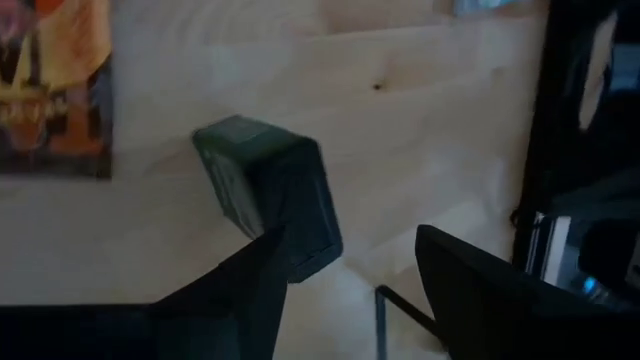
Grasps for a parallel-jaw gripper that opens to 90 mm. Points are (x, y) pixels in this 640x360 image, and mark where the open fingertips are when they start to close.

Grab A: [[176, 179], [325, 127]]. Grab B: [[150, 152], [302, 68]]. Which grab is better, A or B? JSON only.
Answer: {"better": "A", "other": "misses"}

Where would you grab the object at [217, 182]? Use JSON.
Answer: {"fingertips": [[242, 259], [303, 122]]}

